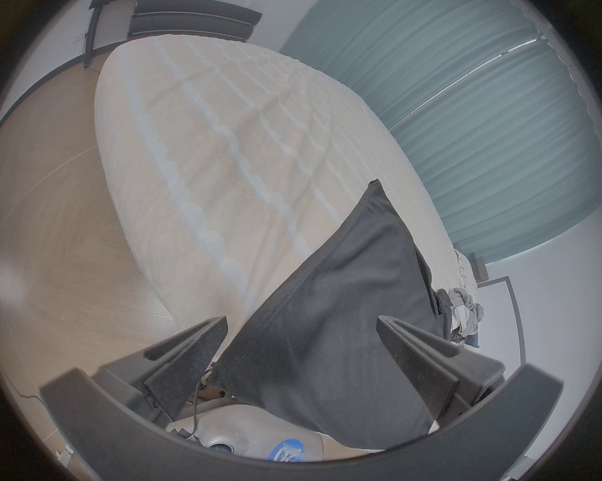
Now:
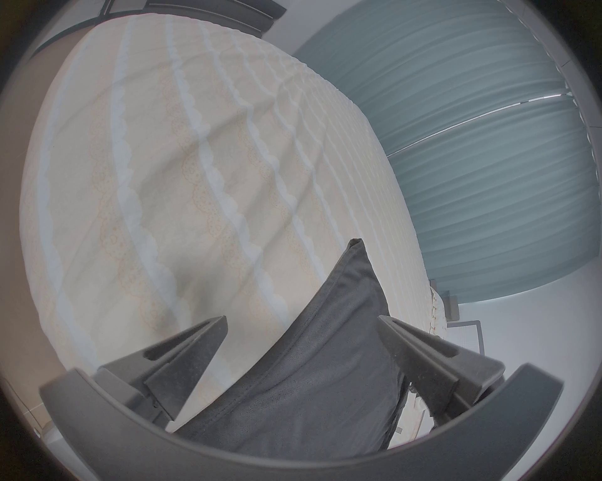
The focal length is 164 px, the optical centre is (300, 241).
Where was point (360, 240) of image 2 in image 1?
[377, 181]
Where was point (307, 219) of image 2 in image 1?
[335, 164]
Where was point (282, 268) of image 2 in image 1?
[326, 188]
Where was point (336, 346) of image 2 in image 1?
[377, 254]
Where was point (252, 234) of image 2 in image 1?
[303, 165]
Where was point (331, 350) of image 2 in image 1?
[374, 255]
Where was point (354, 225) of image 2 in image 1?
[369, 174]
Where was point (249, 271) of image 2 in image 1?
[307, 185]
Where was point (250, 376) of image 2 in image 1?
[322, 253]
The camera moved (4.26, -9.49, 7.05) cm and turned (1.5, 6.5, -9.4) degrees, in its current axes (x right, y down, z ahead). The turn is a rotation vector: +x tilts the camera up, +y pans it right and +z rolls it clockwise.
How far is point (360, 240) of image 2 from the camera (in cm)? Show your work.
In image 1: (377, 181)
Lens distortion: too large to triangulate
Depth: about 28.7 cm
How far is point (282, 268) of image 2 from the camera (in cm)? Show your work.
In image 1: (326, 188)
Lens distortion: small
With the camera's turn undone = (326, 188) rotated by (-1.5, -6.5, 9.4) degrees = (315, 197)
Disparity in y = 197 - 268 = -71 px
Pixels from centre = 197 - 241 = -44 px
Depth = (focal length * move down - pixels from centre * move ahead) / disparity = (164 * (-9.49) - (-44) * 7.05) / (-71) = (-1556.36 - (-310.2)) / (-71) = -1246.16 / (-71) = 17.6 cm
